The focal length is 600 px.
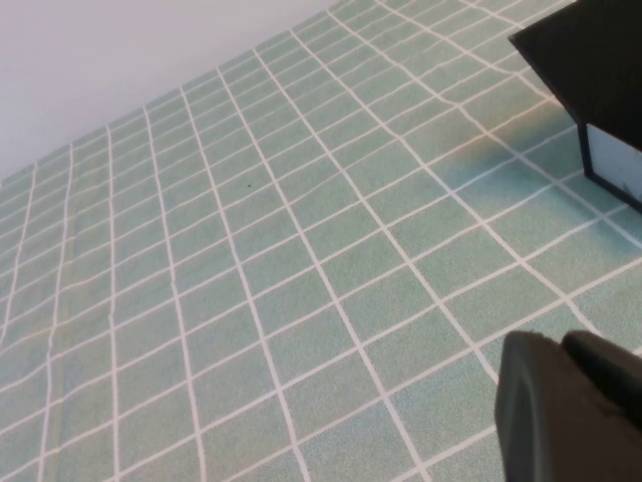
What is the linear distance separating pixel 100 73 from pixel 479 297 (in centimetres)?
53.9

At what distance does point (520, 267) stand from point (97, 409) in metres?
0.249

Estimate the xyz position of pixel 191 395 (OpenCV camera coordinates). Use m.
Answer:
(-0.069, 0.080, 0.333)

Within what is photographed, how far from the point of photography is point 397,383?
28.4 centimetres

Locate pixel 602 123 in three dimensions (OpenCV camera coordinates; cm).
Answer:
(14.0, -6.2, 30.0)

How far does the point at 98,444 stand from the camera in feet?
1.098

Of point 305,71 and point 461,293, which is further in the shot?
point 305,71

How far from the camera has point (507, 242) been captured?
32.0cm

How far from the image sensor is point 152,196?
52.7cm

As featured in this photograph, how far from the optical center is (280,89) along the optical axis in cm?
58.0

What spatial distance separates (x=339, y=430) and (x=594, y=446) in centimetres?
20.9

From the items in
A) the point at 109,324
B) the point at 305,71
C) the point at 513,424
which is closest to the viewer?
the point at 513,424

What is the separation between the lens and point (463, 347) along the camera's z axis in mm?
283

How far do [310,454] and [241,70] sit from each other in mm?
485

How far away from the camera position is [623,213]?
30.3 centimetres

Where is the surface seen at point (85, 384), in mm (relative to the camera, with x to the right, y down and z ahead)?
(-143, 83, 377)

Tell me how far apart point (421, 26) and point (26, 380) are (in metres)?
0.433

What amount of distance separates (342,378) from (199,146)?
1.085ft

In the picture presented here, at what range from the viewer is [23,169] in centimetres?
70.8

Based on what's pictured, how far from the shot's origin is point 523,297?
0.953ft

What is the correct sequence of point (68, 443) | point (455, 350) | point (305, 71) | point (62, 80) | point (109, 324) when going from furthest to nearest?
point (62, 80) → point (305, 71) → point (109, 324) → point (68, 443) → point (455, 350)

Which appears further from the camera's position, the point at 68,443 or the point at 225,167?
the point at 225,167
